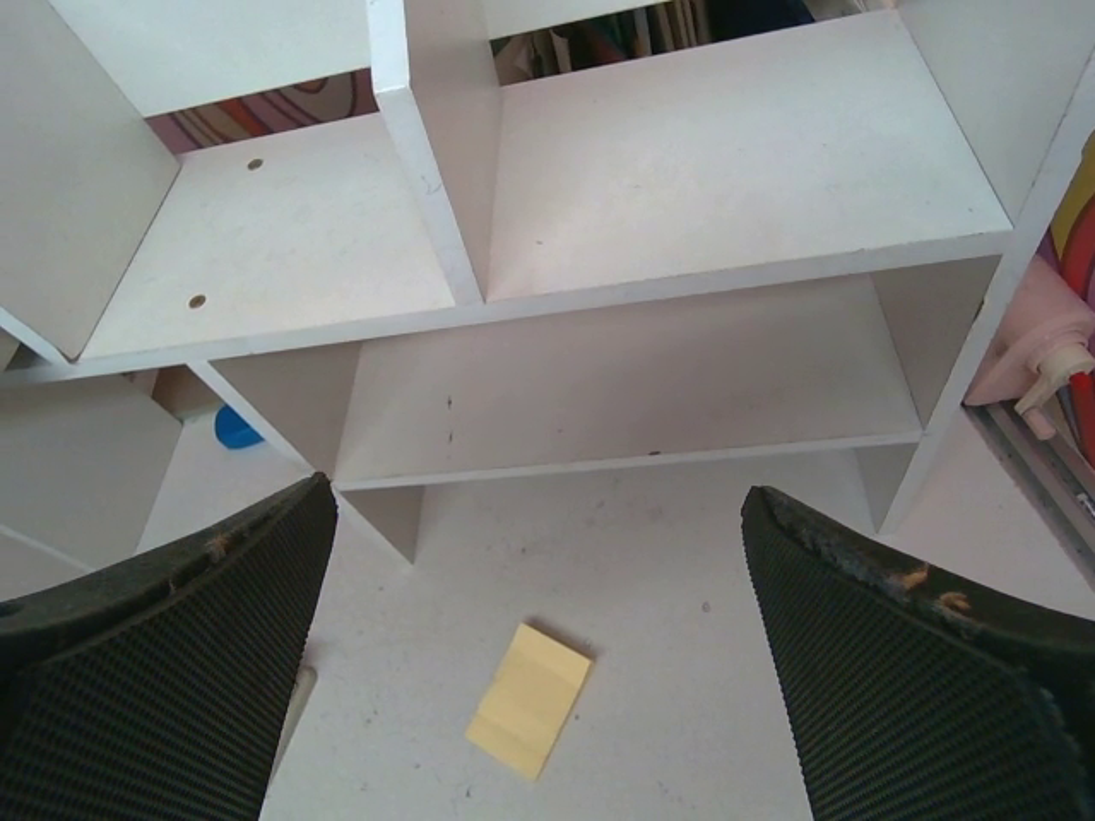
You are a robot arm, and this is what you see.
the yellow note breadth: 51 mm
length estimate for the yellow note: 77 mm
